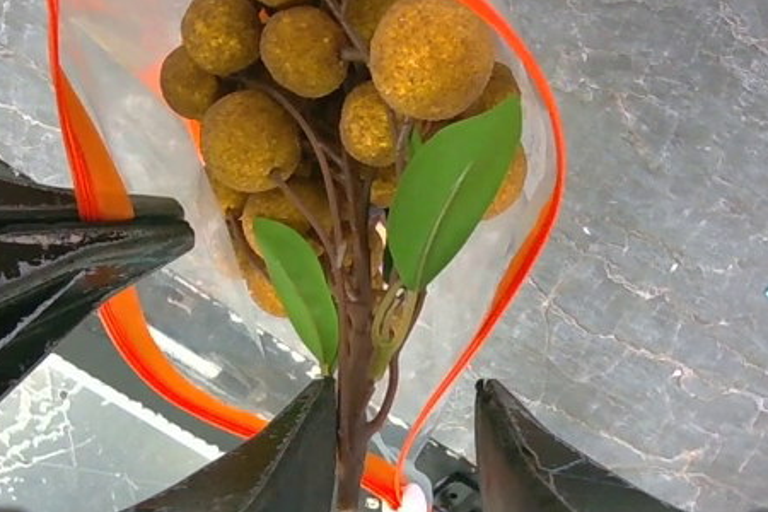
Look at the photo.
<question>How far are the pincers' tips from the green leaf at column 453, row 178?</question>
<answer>48 mm</answer>
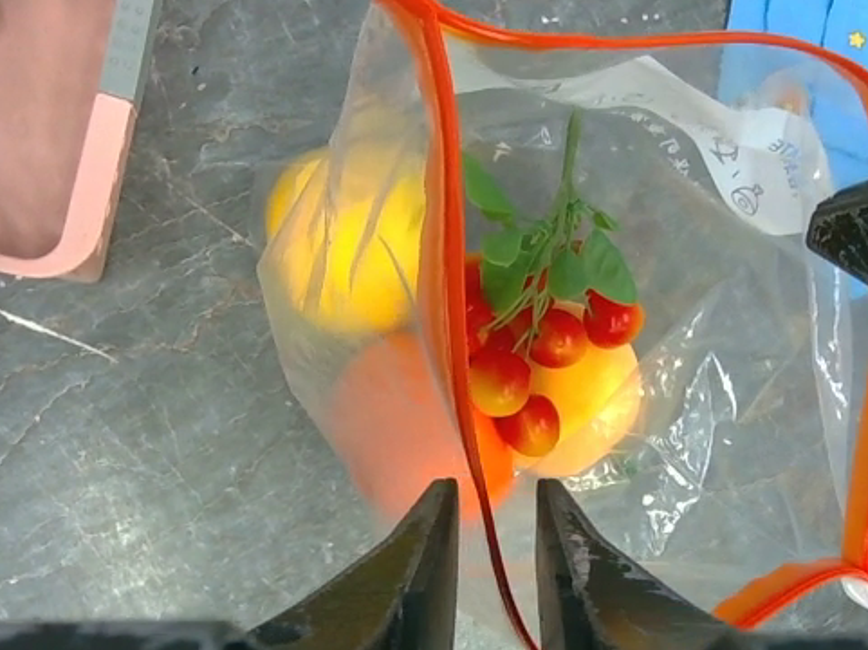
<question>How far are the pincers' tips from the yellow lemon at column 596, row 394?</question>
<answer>158 mm</answer>
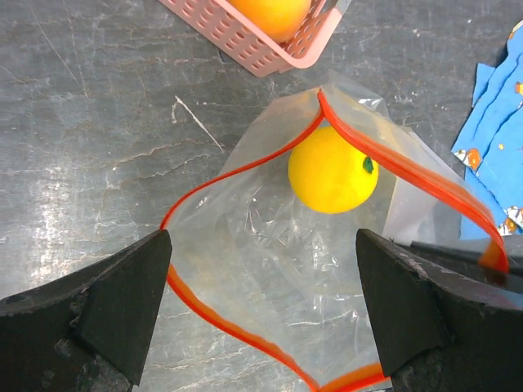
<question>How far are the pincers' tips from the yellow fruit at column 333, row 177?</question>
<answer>136 mm</answer>
